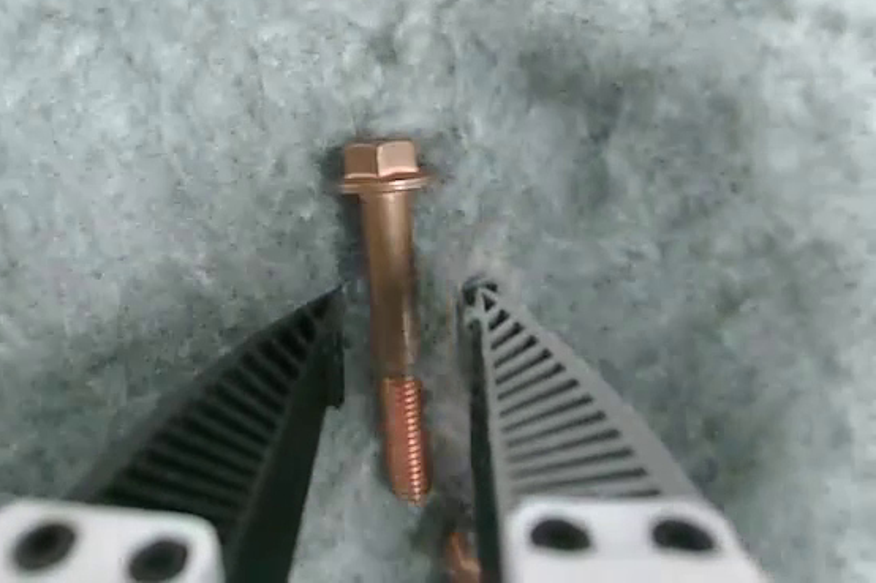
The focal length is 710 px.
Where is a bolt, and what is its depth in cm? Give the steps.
Position in the image: (383, 240)
Endpoints: (384, 139), (386, 469)
Apparent size = sqrt((386 - 384)^2 + (469 - 139)^2) = 330 px
Physical size ≈ 6.8 cm
Distance = focal length * physical size / apparent size = 710 * 6.8 / 330 = 14.6 cm
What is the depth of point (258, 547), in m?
0.09
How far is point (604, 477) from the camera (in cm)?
8.3
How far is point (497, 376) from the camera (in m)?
0.10
